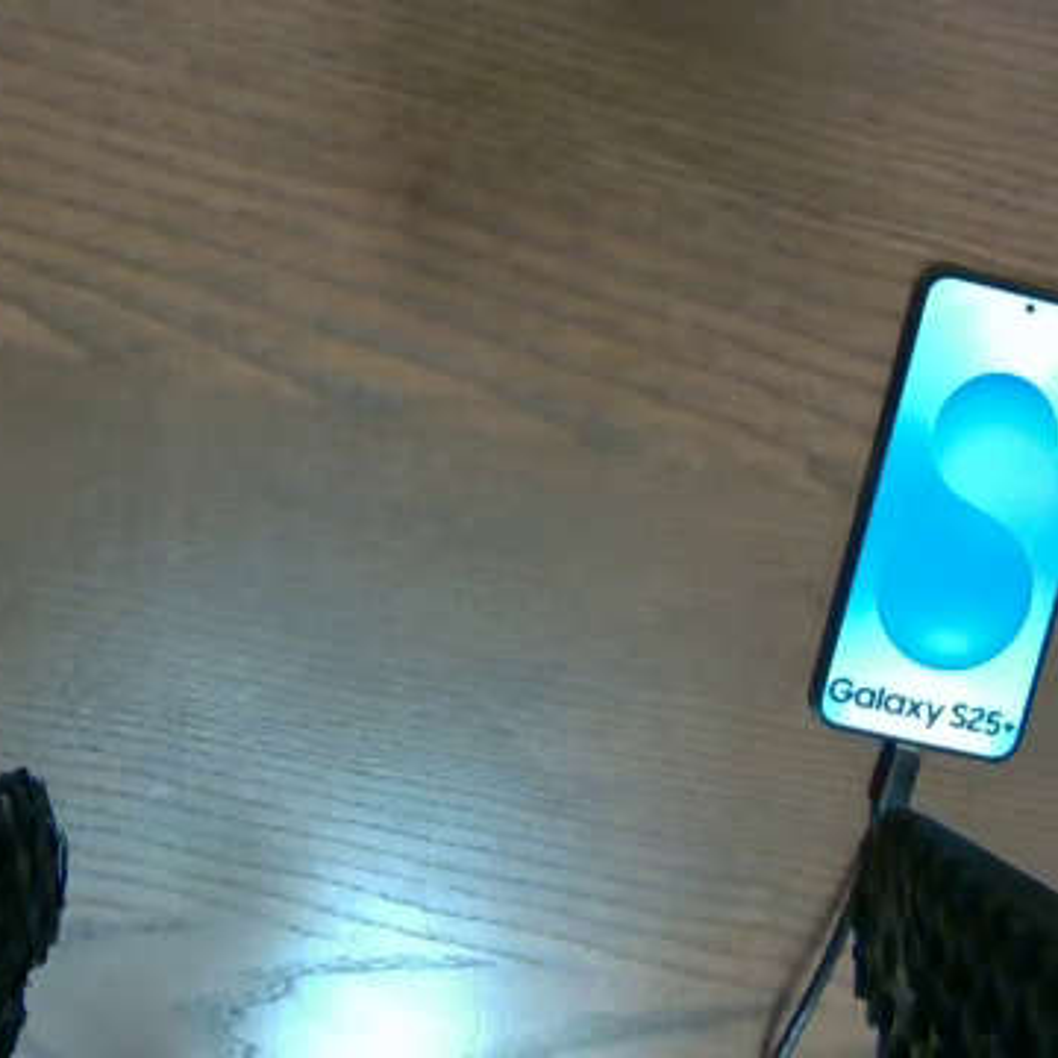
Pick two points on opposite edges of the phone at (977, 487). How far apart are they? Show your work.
True size ~ 15.8 cm
Opposite edges: (910, 743), (1030, 288)
Apparent size = sqrt((1030 - 910)**2 + (743 - 288)**2) = 471 px
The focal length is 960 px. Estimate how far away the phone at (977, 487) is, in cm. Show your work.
Depth = focal length * true size / apparent size = 960 * 15.8 / 471 = 32.2 cm
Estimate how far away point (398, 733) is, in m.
0.323
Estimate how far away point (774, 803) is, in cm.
33.4
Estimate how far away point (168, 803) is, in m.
0.320
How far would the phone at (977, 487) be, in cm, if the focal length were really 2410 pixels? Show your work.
Depth = focal length * true size / apparent size = 2410 * 15.8 / 471 = 80.8 cm
